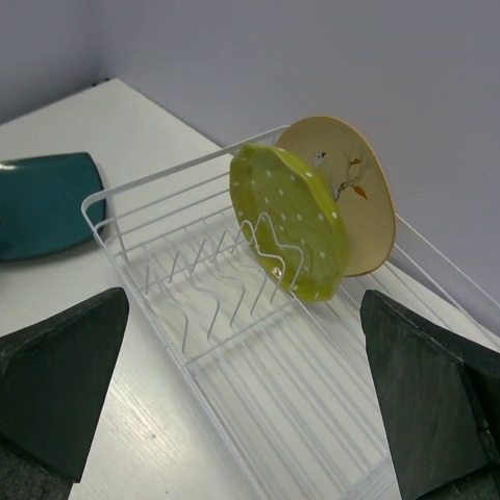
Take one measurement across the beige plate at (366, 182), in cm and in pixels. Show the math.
Actual size ~ 17.8 cm
Opposite edges: (310, 118), (384, 260)
Apparent size = sqrt((384 - 310)**2 + (260 - 118)**2) = 160 px
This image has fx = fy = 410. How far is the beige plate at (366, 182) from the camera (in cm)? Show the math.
Distance from the camera = focal length * actual size / apparent size = 410 * 17.8 / 160 = 45.6 cm
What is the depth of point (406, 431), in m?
0.104
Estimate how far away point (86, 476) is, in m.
0.380
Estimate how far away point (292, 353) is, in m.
0.479
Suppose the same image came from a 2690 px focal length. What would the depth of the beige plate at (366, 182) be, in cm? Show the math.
Distance from the camera = focal length * actual size / apparent size = 2690 * 17.8 / 160 = 299.3 cm
